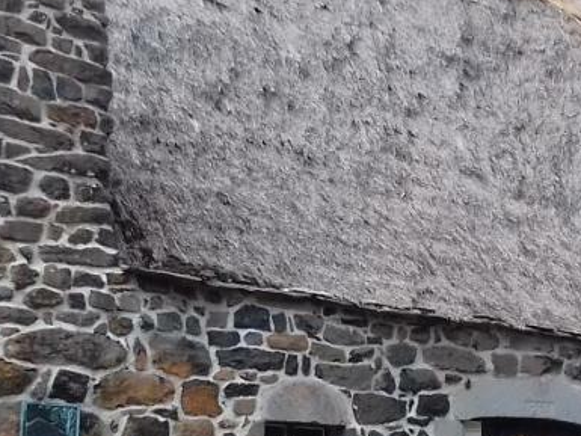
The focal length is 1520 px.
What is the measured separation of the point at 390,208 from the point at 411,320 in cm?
122

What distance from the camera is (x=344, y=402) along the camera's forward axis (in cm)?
1092

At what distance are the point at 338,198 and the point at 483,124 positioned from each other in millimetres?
2703

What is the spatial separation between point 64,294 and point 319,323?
2062mm

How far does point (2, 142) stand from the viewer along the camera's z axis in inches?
375

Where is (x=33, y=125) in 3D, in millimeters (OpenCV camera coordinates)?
(-1596, -568, 9691)

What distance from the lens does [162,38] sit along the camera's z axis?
40.6 feet

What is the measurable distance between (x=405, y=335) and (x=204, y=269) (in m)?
1.90

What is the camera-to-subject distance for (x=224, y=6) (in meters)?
13.3

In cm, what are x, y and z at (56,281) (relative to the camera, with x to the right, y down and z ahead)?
(-145, 40, 959)

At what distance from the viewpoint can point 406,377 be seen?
11.3 m

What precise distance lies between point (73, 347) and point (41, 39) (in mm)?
1978

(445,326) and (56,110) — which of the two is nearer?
(56,110)

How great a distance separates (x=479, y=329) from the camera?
11808 mm

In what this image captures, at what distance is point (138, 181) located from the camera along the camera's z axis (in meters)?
10.7

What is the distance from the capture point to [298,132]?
487 inches

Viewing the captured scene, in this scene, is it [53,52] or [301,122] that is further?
[301,122]

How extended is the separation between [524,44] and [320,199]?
4.74m

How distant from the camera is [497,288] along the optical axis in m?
12.2

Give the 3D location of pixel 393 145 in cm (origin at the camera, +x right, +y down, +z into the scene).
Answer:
(88, -62, 1305)
